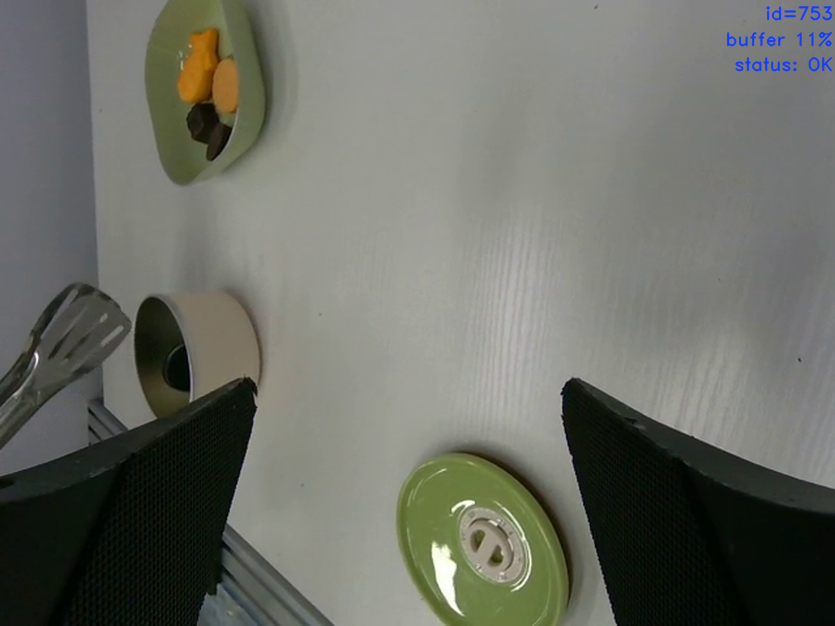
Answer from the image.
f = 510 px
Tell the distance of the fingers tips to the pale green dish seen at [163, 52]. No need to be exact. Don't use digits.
forty-four centimetres
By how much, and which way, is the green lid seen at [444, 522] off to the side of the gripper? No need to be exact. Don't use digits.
right two centimetres
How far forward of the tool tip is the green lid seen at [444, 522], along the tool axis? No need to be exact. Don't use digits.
two centimetres
